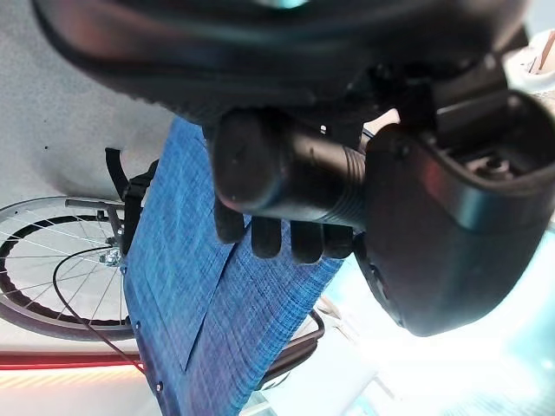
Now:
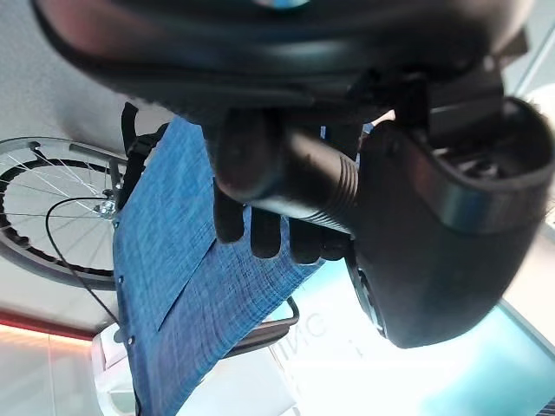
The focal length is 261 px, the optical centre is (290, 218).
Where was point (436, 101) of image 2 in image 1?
on the gripper
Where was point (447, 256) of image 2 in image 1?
on the gripper
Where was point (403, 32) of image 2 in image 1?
on the gripper
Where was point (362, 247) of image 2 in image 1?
on the gripper
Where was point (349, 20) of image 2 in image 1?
on the gripper
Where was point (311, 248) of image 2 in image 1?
moved
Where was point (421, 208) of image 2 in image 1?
on the gripper
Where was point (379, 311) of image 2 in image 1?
on the gripper
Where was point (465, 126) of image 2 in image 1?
on the gripper
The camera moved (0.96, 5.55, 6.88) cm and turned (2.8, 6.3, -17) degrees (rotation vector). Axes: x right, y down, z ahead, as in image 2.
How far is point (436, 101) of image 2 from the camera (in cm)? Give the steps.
Match in image 1: it moves with the camera, so can't triangulate
Depth by eye: about 4.6 cm
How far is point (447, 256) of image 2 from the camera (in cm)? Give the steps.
Match in image 1: it moves with the camera, so can't triangulate
Depth by eye: about 4.9 cm
